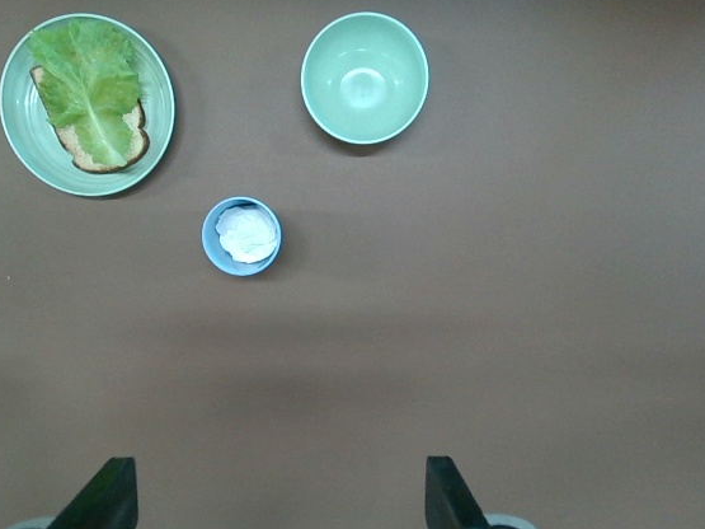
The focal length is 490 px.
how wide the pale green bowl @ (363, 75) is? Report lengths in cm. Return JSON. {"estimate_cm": 13.5}
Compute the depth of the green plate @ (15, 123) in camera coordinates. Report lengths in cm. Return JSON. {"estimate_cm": 56.2}
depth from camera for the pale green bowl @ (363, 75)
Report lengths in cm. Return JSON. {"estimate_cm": 55.7}
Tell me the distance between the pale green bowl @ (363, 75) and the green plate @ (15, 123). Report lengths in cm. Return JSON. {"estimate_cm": 40.3}
